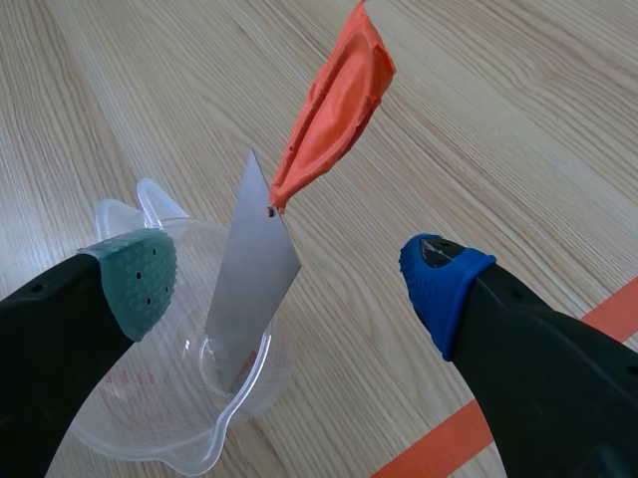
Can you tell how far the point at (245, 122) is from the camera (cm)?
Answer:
30.2 centimetres
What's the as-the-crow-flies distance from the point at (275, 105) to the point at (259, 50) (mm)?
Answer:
65 millimetres
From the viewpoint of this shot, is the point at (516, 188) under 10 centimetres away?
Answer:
No
